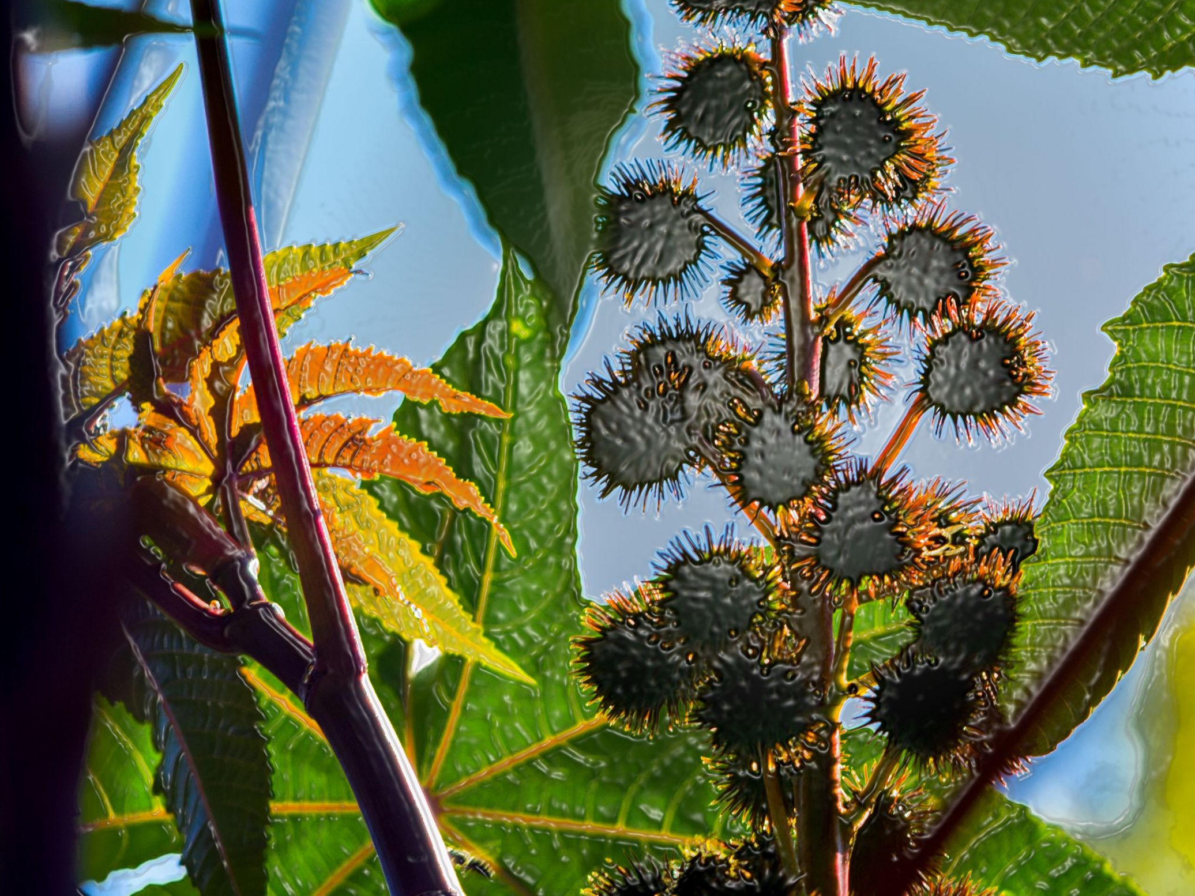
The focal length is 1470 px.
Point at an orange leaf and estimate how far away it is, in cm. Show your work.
Position in the image: (362, 381)
Edges: (243, 391), (504, 414)
Span in the image = sqrt((504 - 243)^2 + (414 - 391)^2) = 262 px
Physical span ≈ 5.4 cm
Depth = focal length * physical span / span in the image = 1470 * 5.4 / 262 = 30.3 cm
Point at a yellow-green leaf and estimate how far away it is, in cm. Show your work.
Position in the image: (401, 578)
Edges: (314, 475), (522, 682)
Span in the image = sqrt((522 - 314)^2 + (682 - 475)^2) = 293 px
Physical span ≈ 6.1 cm
Depth = focal length * physical span / span in the image = 1470 * 6.1 / 293 = 30.6 cm
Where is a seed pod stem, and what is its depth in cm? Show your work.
Position in the image: (793, 224)
Edges: (777, 17), (810, 394)
Span in the image = sqrt((810 - 777)^2 + (394 - 17)^2) = 378 px
Physical span ≈ 7.5 cm
Depth = focal length * physical span / span in the image = 1470 * 7.5 / 378 = 29.2 cm
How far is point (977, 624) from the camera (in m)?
0.26
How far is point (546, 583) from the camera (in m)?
0.41
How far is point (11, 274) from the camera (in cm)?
22.4
